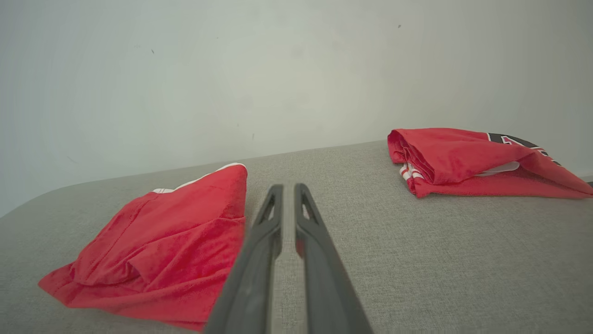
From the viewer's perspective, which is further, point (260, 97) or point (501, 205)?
point (260, 97)

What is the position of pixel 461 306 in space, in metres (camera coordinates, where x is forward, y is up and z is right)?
(0.172, -0.095, 0.128)

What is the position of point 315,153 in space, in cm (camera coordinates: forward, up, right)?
(44.6, 6.0, 3.7)

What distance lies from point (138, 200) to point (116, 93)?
0.48 m

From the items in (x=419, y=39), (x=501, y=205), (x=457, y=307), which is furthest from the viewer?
(x=419, y=39)

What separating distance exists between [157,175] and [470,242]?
0.53m

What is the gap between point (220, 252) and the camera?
0.21 m

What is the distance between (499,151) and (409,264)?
0.634 feet

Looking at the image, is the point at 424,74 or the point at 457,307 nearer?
the point at 457,307

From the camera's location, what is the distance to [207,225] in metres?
0.22

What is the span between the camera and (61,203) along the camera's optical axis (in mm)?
430

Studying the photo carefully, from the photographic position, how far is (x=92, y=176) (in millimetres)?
700

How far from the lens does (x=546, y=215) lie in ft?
0.76

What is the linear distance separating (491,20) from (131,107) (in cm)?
89.4

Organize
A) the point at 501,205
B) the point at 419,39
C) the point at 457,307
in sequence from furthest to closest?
the point at 419,39
the point at 501,205
the point at 457,307

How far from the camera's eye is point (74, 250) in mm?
287

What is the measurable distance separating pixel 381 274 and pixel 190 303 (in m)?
0.17

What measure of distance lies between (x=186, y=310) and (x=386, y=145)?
16.08 inches

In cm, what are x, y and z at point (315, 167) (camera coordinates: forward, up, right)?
(38.5, 2.9, 3.1)

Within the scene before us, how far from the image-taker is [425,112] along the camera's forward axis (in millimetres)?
579

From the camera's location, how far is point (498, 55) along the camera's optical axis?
0.51 metres

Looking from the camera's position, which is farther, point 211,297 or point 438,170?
point 438,170

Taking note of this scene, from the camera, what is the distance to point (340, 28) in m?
0.50
